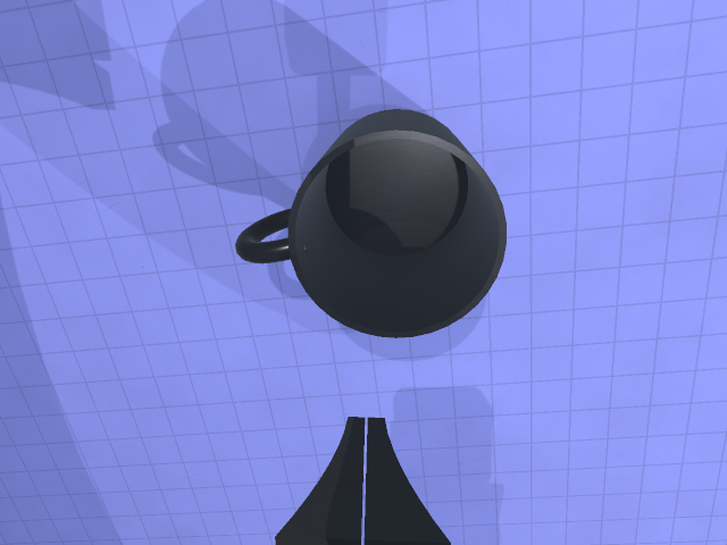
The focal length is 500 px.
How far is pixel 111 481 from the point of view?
0.40 metres

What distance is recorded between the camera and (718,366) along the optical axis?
325 millimetres

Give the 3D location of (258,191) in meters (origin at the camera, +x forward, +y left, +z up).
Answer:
(0.299, 0.063, 0.049)

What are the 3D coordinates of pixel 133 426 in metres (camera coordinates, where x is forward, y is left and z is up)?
(0.375, 0.174, -0.116)

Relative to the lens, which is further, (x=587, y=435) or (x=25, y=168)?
(x=587, y=435)

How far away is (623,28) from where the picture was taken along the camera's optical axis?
0.834 feet

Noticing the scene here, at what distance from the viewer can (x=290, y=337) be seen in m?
0.34

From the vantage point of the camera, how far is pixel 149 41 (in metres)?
0.27

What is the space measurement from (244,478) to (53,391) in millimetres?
156

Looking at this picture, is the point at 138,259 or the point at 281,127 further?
the point at 138,259

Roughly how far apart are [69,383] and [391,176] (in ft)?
0.92

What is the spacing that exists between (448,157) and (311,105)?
0.269 feet

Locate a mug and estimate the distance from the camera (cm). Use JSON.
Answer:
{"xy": [390, 228], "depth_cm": 29.9}

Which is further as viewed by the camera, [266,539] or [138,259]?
[266,539]

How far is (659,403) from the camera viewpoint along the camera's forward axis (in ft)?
1.11

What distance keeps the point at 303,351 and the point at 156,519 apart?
0.696ft

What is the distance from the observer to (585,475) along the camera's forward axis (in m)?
0.37

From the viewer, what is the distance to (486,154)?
282 millimetres
